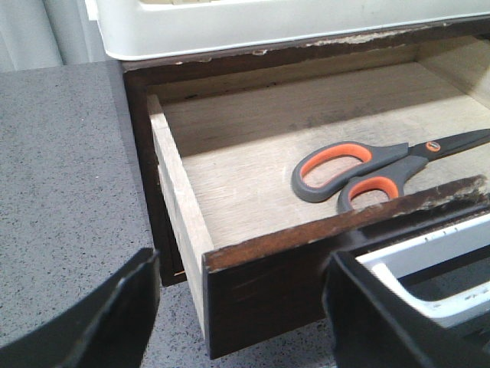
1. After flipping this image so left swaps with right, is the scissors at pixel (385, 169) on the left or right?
Left.
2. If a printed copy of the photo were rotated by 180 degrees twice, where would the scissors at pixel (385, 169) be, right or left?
Right.
